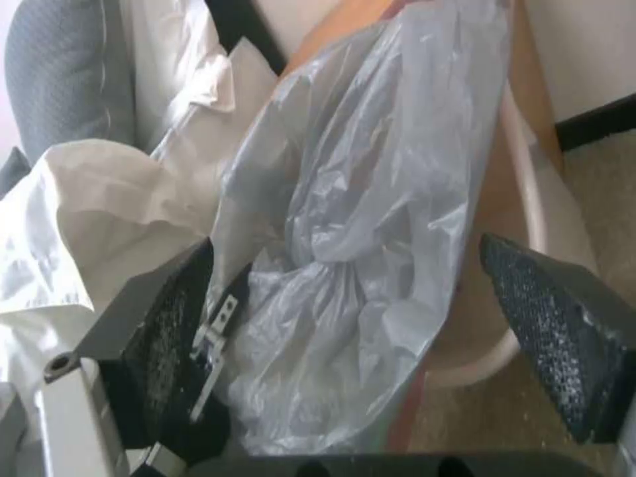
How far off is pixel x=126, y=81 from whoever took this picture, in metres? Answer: 0.452 m
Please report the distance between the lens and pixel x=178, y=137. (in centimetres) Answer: 42.3 cm
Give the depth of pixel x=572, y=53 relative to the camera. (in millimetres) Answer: 566 mm
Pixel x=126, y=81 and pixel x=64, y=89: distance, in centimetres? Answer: 7.3 cm
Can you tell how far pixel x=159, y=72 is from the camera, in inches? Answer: 18.4 in
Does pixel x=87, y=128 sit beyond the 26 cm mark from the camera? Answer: yep
